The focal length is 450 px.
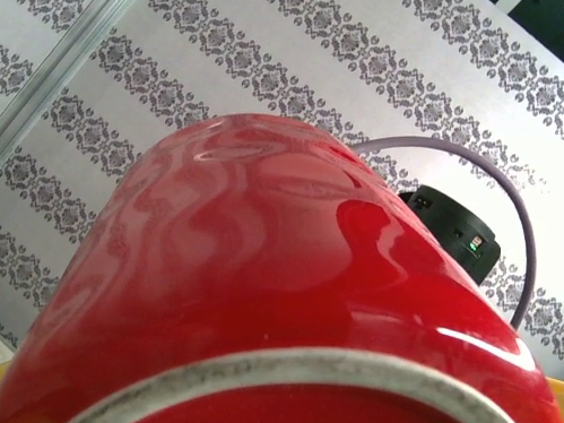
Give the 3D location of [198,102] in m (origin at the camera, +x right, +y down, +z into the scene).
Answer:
(-0.143, -0.186, 0.760)

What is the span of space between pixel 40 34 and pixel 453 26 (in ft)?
2.177

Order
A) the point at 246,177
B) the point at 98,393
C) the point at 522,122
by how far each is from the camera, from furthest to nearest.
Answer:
the point at 522,122 > the point at 246,177 > the point at 98,393

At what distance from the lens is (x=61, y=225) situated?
771 millimetres

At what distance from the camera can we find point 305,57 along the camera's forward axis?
2.463ft

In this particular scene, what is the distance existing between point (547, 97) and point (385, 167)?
28.1 centimetres

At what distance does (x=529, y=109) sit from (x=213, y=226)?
80.2cm

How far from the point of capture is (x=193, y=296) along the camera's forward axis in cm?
5.4

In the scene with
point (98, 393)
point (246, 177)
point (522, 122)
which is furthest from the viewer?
point (522, 122)

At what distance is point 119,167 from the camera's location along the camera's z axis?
0.767 metres

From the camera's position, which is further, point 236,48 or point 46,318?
point 236,48

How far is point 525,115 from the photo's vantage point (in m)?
0.734

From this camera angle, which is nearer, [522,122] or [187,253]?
[187,253]

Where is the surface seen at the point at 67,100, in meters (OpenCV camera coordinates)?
(-0.378, -0.196, 0.771)

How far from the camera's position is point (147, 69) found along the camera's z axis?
0.764 meters

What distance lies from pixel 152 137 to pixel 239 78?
18.0cm

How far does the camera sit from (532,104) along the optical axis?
73.3 cm

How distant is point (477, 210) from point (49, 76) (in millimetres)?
756

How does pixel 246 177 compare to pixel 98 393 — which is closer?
pixel 98 393

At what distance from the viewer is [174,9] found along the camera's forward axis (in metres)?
0.761

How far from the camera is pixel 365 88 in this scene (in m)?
0.746

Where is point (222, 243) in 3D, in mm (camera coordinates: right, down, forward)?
(-8, 4, 62)

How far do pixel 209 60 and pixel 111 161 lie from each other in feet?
0.797
